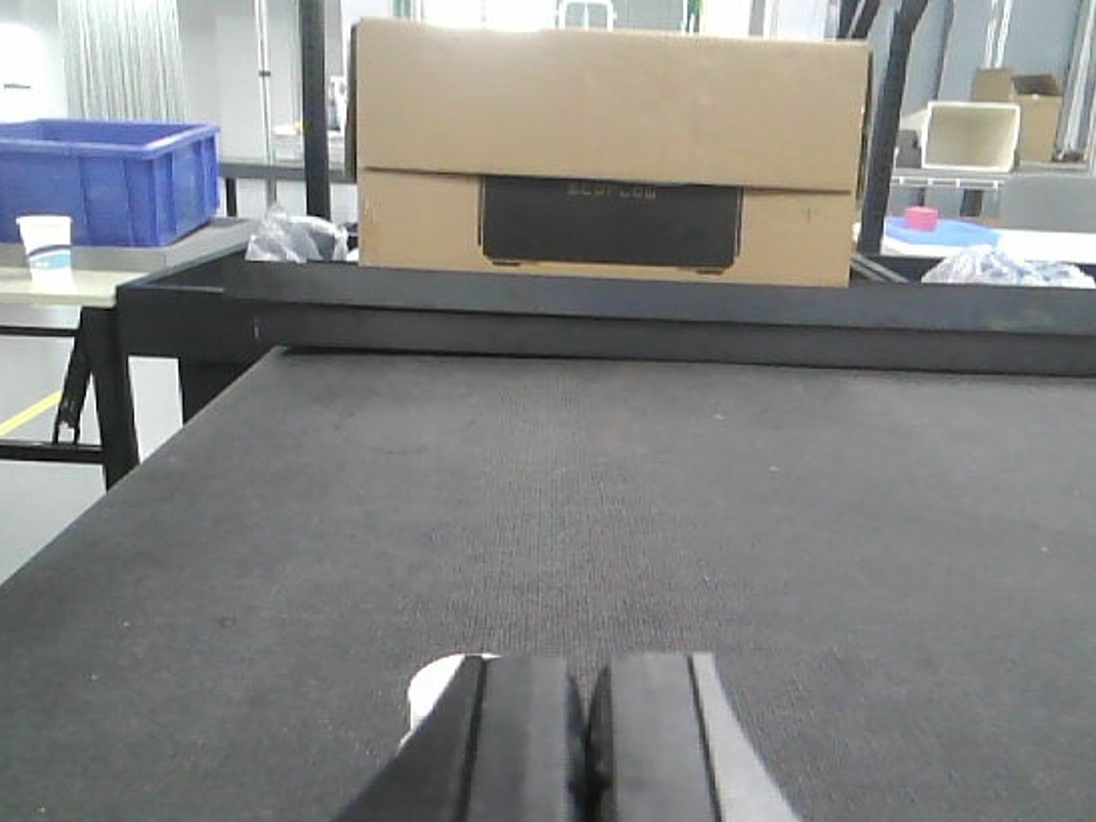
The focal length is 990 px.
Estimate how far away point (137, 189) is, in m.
1.485
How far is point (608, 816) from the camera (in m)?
0.082
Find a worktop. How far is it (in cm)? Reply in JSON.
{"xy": [29, 281], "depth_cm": 143.9}
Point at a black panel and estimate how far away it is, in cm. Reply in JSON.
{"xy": [608, 217], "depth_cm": 97.7}
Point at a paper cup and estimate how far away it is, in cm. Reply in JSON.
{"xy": [47, 237], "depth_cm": 144.3}
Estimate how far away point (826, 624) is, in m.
0.470
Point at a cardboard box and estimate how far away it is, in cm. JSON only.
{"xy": [608, 153], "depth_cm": 95.9}
